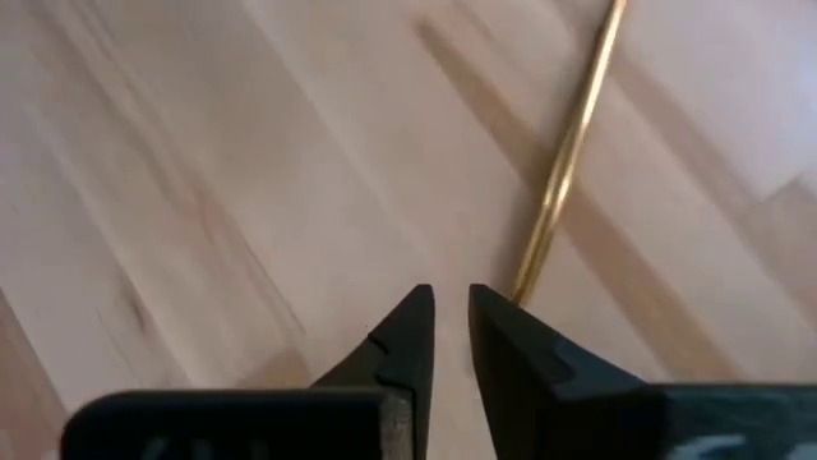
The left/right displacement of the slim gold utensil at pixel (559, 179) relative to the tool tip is 4 cm to the right.
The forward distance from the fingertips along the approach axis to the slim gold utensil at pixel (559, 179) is 4 cm.
